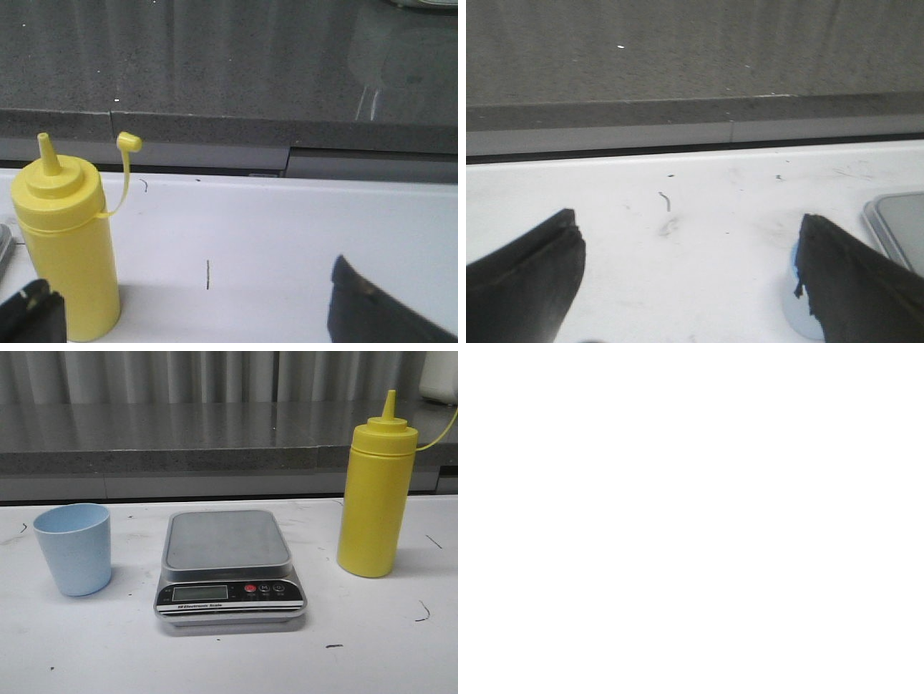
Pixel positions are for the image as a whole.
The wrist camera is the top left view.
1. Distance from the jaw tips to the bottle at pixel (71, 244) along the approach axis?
Around 15.9 cm
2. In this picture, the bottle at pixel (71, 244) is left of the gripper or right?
Left
